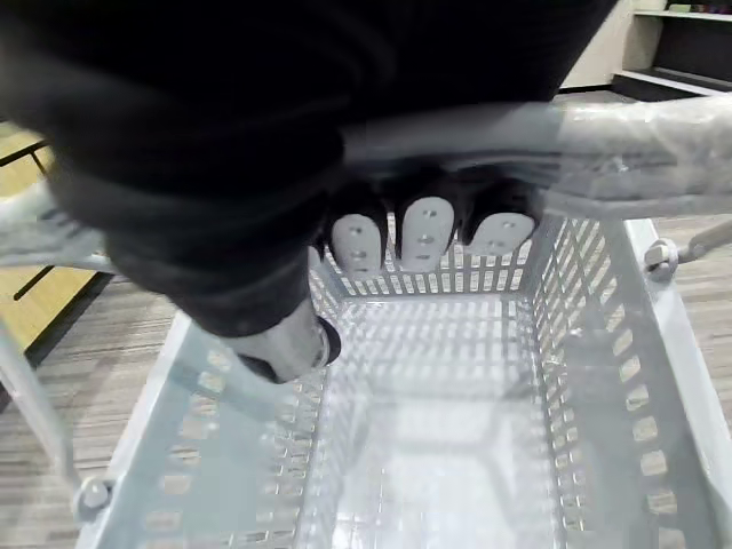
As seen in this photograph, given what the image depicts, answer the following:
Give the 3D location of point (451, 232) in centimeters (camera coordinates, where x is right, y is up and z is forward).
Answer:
(2.3, 1.4, 8.6)

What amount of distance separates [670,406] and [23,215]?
207 mm

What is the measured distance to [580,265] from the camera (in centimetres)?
24.1

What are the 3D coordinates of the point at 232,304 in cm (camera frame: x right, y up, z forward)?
(-2.5, -0.3, 6.9)

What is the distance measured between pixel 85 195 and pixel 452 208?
68 mm

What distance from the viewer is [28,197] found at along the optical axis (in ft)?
0.263

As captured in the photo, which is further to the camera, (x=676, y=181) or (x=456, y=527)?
(x=456, y=527)

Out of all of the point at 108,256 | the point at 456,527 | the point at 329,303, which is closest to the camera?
the point at 108,256

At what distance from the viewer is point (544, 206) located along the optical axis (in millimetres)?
80

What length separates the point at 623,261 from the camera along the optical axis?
17.1 centimetres

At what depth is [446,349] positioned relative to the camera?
375mm

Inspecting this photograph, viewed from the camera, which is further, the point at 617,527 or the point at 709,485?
the point at 617,527

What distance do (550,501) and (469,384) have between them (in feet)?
0.364

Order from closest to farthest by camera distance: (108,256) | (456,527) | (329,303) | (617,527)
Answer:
(108,256) < (617,527) < (456,527) < (329,303)

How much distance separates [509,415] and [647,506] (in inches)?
7.38

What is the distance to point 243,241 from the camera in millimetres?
61

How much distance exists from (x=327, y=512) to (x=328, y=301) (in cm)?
20.3

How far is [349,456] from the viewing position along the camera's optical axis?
32.9 centimetres

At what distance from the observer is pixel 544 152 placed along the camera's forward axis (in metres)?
0.071

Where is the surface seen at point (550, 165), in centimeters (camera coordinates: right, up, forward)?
(4.1, 2.6, 7.3)

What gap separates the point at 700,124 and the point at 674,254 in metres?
0.104

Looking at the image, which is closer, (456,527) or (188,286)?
(188,286)

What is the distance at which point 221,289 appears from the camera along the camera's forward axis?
6.5 cm
